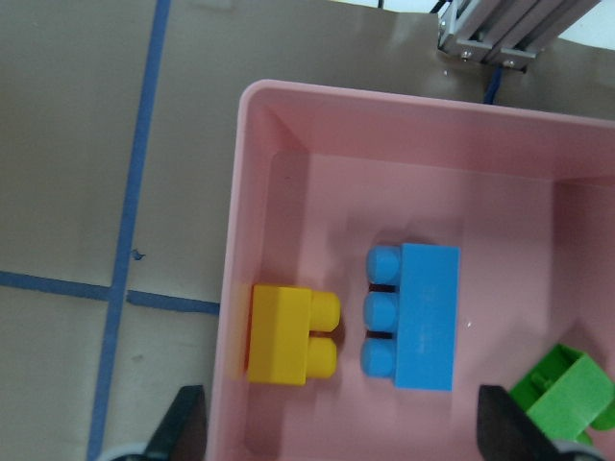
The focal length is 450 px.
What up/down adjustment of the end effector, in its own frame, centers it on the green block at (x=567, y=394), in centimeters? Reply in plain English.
For the arm to point straight at the green block at (x=567, y=394), its up/down shift in the end effector's frame is 6.5 cm down.

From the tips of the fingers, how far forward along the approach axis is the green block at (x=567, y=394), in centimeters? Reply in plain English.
Depth-wise, along the approach, the green block at (x=567, y=394) lies in front of the fingers by 12.8 cm.

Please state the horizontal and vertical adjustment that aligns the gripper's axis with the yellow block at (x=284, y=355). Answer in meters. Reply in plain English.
To line the gripper up with the yellow block at (x=284, y=355) in its own frame, it should move 0.030 m left and 0.036 m down.

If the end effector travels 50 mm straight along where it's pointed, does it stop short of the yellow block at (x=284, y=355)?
Yes

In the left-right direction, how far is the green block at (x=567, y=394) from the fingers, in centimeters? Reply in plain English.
The left-right offset of the green block at (x=567, y=394) with respect to the end effector is 15.7 cm right.

